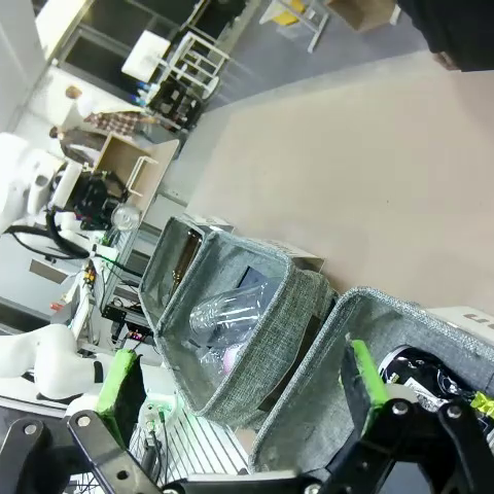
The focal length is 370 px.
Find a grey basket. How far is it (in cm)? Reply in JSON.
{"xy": [305, 293], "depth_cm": 41.8}
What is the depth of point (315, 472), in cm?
35.2
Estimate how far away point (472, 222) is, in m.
0.324
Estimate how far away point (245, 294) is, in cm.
63.0
